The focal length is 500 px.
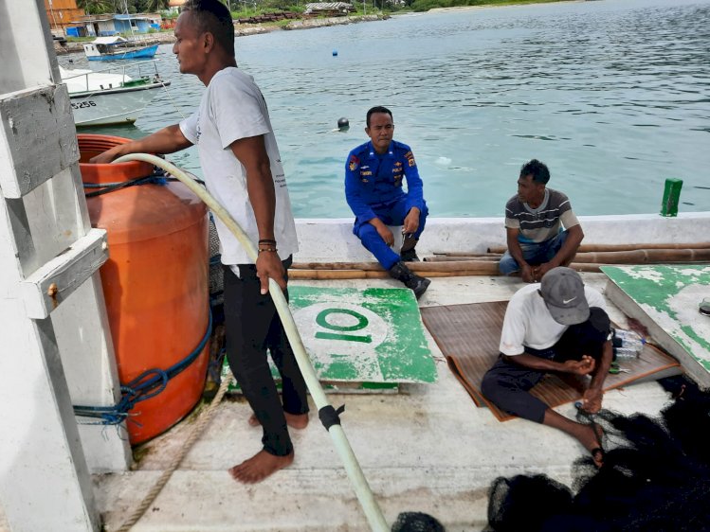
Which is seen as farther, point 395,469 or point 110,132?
point 110,132

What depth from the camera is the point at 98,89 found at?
17288mm

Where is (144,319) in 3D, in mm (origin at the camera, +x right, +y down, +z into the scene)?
(-1022, 260, 2421)

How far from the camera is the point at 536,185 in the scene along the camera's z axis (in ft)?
13.5

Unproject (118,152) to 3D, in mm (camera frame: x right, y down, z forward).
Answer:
(-1184, -568, 2501)

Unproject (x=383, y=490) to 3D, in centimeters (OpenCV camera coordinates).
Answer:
(13, 106, 234)

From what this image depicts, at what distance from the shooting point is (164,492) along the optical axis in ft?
7.60

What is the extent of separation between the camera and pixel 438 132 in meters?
15.8

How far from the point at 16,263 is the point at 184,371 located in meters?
1.19

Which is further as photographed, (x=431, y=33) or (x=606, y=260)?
(x=431, y=33)

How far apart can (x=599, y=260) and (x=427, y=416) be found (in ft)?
9.05

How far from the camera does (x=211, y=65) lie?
7.08ft

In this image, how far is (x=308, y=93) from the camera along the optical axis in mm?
23497

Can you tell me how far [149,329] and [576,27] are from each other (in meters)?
51.8

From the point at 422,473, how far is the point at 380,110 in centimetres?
339

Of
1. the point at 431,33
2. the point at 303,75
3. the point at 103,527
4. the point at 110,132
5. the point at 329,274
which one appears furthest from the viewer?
the point at 431,33

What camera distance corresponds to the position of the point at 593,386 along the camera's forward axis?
2.95 metres

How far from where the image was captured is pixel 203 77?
221 centimetres

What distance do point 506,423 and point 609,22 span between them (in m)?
56.6

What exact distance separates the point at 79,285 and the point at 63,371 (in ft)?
1.11

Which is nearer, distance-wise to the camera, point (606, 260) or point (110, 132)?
point (606, 260)

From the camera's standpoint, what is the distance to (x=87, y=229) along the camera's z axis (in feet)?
6.82

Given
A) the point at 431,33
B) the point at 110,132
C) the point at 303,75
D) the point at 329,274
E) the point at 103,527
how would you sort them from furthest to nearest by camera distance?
the point at 431,33
the point at 303,75
the point at 110,132
the point at 329,274
the point at 103,527
